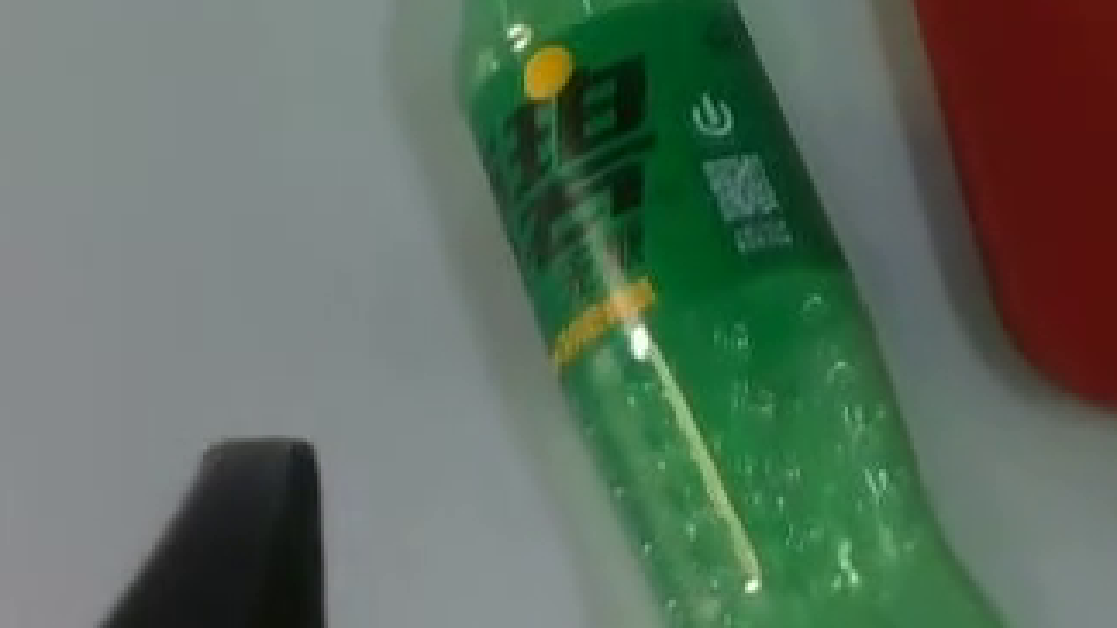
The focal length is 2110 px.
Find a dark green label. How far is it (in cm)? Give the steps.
Position in the image: (632, 136)
Edges: (505, 216), (785, 118)
Apparent size = sqrt((785 - 505)^2 + (216 - 118)^2) = 297 px
Physical size: about 5.7 cm
Distance = focal length * physical size / apparent size = 2110 * 5.7 / 297 = 40.5 cm
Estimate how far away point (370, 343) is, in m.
0.433
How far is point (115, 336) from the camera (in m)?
0.430
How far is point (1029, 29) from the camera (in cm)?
47.7
